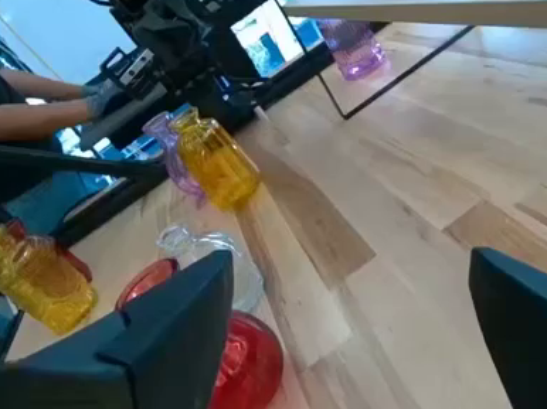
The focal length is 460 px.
For the tool to point directly at the round red vase seen at <250, 374>, does it move up or down in the camera picture? Use a full sentence.

For pointing at the round red vase seen at <250, 374>, the required shift in the wrist image is down.

From the tips of the fingers, how far forward along the approach axis is the yellow vase seen at <221, 167>? In inches, please. Use a full sentence.

The forward distance from the fingertips along the gripper's axis to the yellow vase seen at <221, 167> is 15.2 in.

Forward distance along the approach axis, fingertips to the round red vase seen at <250, 374>? In inches, please. Use a full sentence.

The approach-axis offset between the TCP and the round red vase seen at <250, 374> is 4.5 in.

